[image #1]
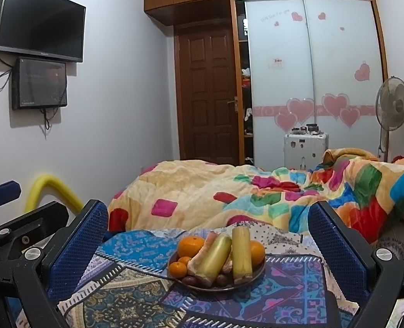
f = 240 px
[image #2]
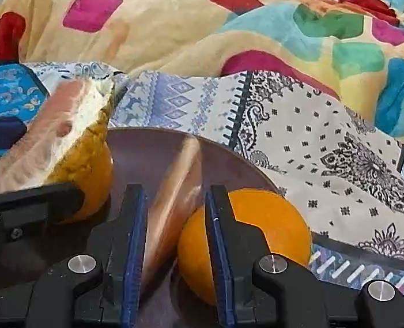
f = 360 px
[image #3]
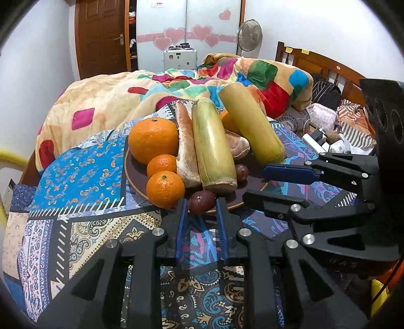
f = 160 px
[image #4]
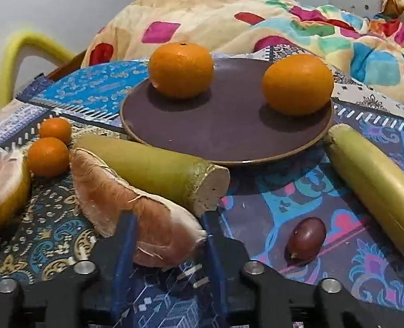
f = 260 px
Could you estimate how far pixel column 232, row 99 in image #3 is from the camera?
Looks like 0.16 m.
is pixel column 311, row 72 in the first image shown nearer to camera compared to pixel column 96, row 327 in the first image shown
No.
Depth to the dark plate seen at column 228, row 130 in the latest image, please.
The depth is 0.22 m.
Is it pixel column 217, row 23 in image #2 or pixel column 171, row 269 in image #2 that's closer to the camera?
Pixel column 171, row 269 in image #2 is closer to the camera.
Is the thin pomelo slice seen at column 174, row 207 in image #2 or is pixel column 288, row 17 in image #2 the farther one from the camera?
Pixel column 288, row 17 in image #2 is more distant.
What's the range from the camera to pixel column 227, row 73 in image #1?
2.76 m from the camera.
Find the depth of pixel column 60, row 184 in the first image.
Roughly 1.35 m.
